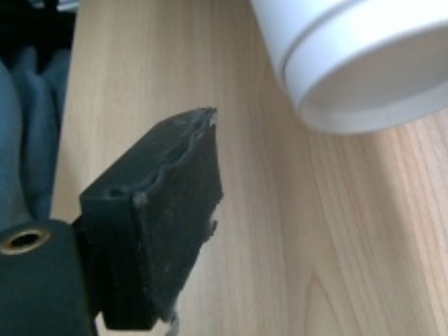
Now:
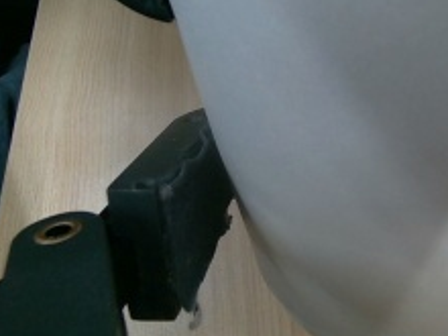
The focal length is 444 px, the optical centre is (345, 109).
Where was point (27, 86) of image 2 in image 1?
[71, 79]
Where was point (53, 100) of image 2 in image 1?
[93, 89]
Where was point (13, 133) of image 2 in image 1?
[61, 117]
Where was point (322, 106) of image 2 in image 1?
[275, 32]
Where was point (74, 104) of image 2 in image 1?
[109, 91]
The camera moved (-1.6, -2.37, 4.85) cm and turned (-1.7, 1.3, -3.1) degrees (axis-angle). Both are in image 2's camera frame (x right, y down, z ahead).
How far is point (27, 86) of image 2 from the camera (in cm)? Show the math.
Same point in image 1: (71, 79)
Lens distortion: small
With the camera's turn undone = (71, 79) rotated by (1.7, -1.3, 3.1) degrees = (58, 50)
Disparity in y = 50 - 86 = -36 px
Pixels from centre = 50 - 109 = -59 px
Depth = (focal length * move down - pixels from centre * move ahead) / disparity = (444 * (-2.37) - (-59) * 4.85) / (-36) = (-1052.28 - (-286.15)) / (-36) = -766.13 / (-36) = 21.3 cm
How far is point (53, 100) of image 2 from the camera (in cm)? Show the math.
Same point in image 1: (93, 89)
Lens distortion: small
With the camera's turn undone = (93, 89) rotated by (1.7, -1.3, 3.1) degrees = (81, 61)
Disparity in y = 61 - 100 = -39 px
Pixels from centre = 61 - 109 = -48 px
Depth = (focal length * move down - pixels from centre * move ahead) / disparity = (444 * (-2.37) - (-48) * 4.85) / (-39) = (-1052.28 - (-232.8)) / (-39) = -819.48 / (-39) = 21.0 cm
